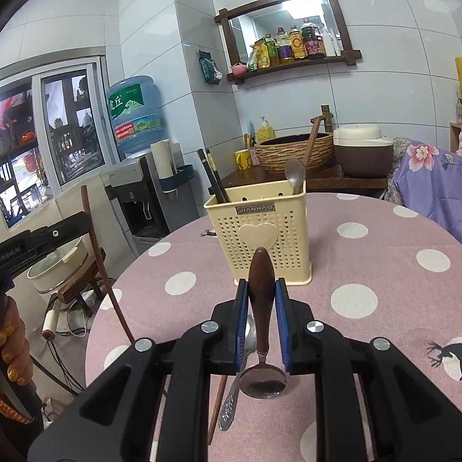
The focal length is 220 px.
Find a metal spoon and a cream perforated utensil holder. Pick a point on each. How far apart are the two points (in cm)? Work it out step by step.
Metal spoon: at (295, 172), depth: about 30.0 cm
Cream perforated utensil holder: at (264, 215), depth: about 29.0 cm
Difference across the image: about 7.7 cm
Depth difference = 30.0 - 29.0 = 1.0 cm
Distance = sqrt(difference across the image^2 + depth difference^2) = sqrt(7.7^2 + 1.0^2) = 7.8 cm
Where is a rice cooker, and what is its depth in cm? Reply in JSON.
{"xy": [364, 154], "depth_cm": 66.1}
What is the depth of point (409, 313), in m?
0.23
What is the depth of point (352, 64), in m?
0.82
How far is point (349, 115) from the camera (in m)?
1.01
